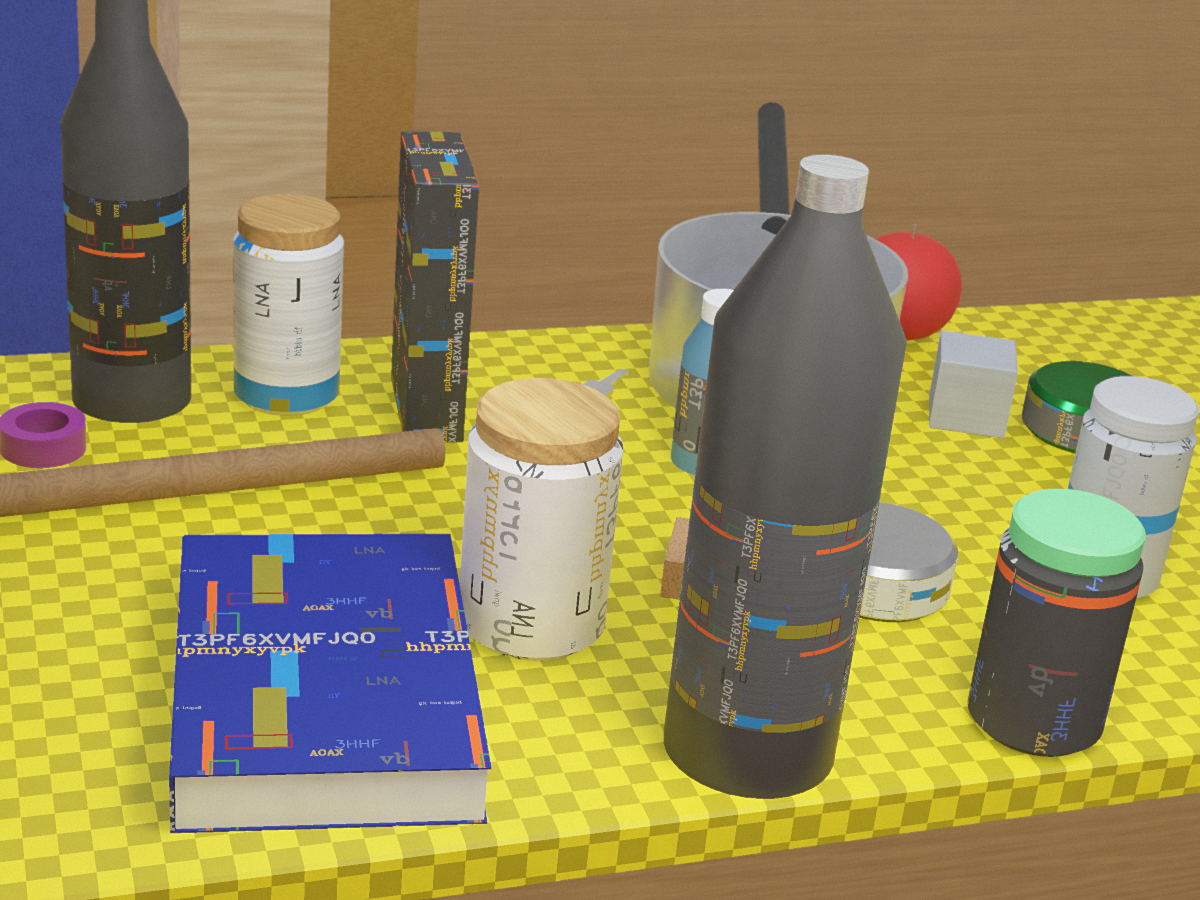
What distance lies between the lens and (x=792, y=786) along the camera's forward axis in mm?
976

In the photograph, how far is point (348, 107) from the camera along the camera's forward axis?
3580mm

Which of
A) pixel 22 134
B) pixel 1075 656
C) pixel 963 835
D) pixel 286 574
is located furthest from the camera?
pixel 22 134

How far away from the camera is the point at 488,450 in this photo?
1.020 m

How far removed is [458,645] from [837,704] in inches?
7.63

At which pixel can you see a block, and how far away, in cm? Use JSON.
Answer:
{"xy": [973, 384], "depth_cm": 133.5}

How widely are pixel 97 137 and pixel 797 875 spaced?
120.0 centimetres

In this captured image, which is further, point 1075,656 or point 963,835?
point 963,835

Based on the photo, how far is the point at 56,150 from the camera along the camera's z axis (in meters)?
2.627

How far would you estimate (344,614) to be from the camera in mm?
1029

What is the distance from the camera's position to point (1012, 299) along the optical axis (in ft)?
11.506

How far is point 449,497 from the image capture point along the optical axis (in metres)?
1.214

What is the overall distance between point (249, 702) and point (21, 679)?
0.452 ft

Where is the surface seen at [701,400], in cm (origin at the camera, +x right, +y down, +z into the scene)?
(6.3, -3.1, 124.2)

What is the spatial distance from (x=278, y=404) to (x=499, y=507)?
307 millimetres

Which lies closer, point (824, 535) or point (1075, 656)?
point (824, 535)

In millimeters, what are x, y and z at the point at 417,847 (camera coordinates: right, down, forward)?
(-84, 184, 921)

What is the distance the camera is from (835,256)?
2.846ft
